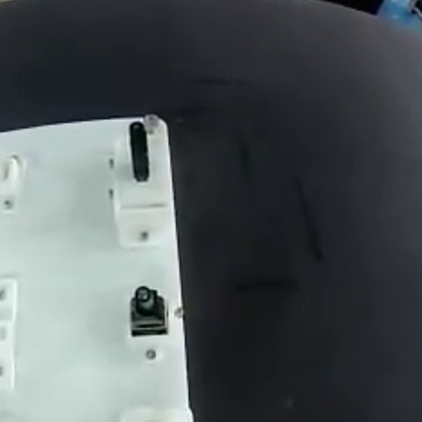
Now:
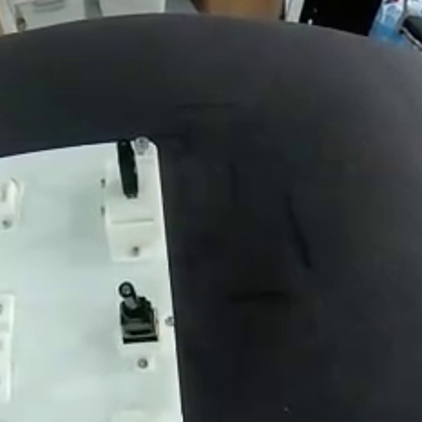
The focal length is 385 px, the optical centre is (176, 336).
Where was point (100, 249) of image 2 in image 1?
[107, 233]
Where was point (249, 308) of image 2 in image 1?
[257, 298]
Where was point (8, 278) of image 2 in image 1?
[10, 261]
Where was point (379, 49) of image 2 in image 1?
[392, 30]
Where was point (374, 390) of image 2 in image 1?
[376, 384]
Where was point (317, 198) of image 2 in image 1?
[329, 186]
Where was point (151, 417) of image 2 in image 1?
[159, 414]
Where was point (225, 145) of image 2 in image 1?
[236, 126]
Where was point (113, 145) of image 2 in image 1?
[122, 124]
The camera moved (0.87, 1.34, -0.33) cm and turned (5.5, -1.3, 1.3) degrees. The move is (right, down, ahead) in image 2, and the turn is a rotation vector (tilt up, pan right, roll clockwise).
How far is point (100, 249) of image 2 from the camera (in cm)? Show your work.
Same point in image 1: (107, 233)
Lens distortion: small
With the camera's turn undone = (107, 233) rotated by (-5.5, 1.3, -1.3) degrees = (115, 273)
Parallax in y = 273 - 249 = 24 px
Pixels from centre = 273 - 336 = -63 px
Depth = (focal length * move down - pixels from centre * move ahead) / parallax = (385 * 1.34 - (-63) * (-0.33)) / 24 = (515.9 - 20.79) / 24 = 495.11 / 24 = 20.6 cm
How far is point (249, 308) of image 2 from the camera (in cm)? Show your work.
Same point in image 1: (257, 298)
Lens distortion: small
With the camera's turn undone = (257, 298) rotated by (-5.5, 1.3, -1.3) degrees = (265, 333)
Parallax in y = 333 - 308 = 25 px
Pixels from centre = 333 - 336 = -3 px
Depth = (focal length * move down - pixels from centre * move ahead) / parallax = (385 * 1.34 - (-3) * (-0.33)) / 25 = (515.9 - 0.99) / 25 = 514.91 / 25 = 20.6 cm
